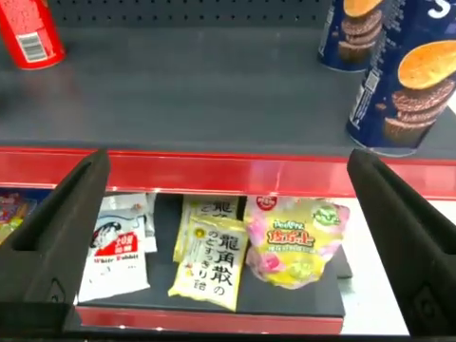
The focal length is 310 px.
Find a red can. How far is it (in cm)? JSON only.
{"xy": [21, 17], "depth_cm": 36.6}
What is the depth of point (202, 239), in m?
0.672
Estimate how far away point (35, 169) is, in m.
0.295
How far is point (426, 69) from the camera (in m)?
0.214
